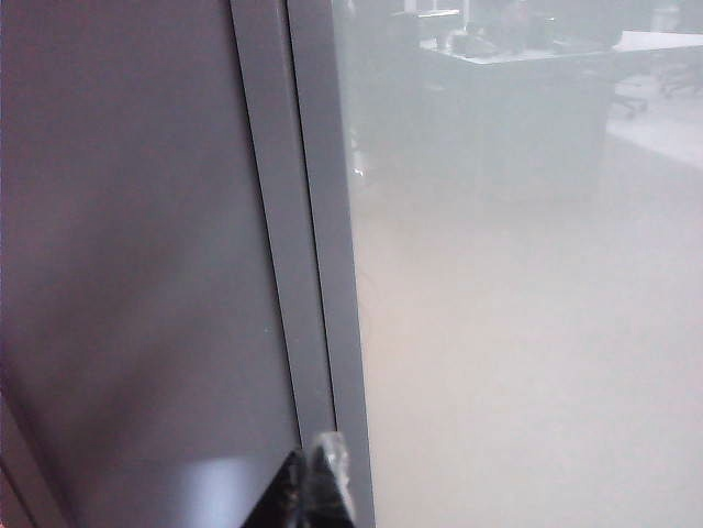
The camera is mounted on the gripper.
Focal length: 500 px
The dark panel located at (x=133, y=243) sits 32.5 cm from the camera.
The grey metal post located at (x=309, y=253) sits 33.2 cm from the camera.
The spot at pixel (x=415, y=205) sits 35.0 cm from the camera.
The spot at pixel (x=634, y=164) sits 34.4 cm from the camera.
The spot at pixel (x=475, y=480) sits 47.0 cm from the camera.
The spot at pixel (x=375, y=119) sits 32.4 cm from the camera.
